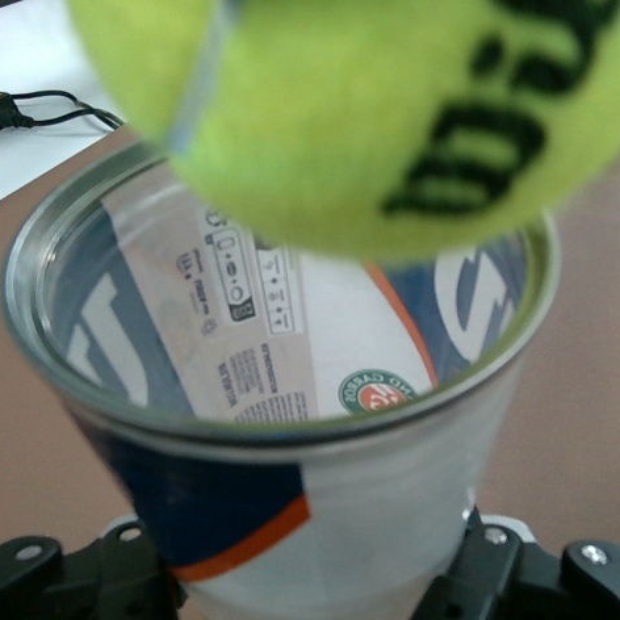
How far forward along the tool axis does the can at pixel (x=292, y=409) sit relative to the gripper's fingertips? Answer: 1.7 cm
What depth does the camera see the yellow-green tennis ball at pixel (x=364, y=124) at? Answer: 5.7 cm
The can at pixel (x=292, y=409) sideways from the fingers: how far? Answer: left by 1.3 cm
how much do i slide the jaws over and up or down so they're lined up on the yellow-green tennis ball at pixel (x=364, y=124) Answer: right by 1.1 cm, up by 9.2 cm
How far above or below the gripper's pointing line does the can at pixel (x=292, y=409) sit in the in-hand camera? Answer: up by 2.6 cm
